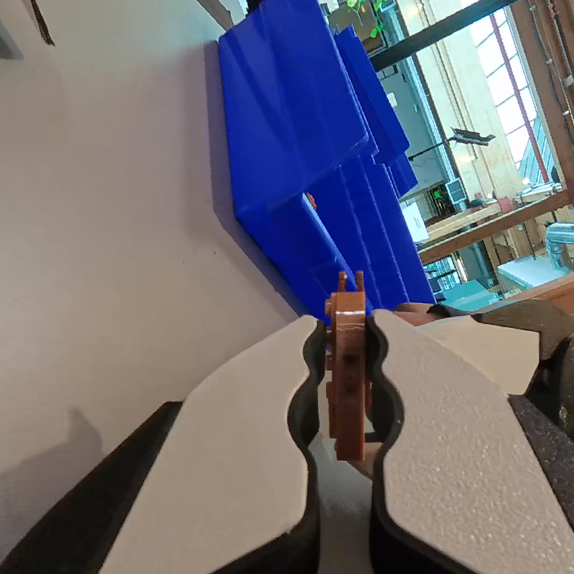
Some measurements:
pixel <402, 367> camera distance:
10.0 centimeters
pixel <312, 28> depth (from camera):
42.8 centimeters
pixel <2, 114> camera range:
18.2 centimeters
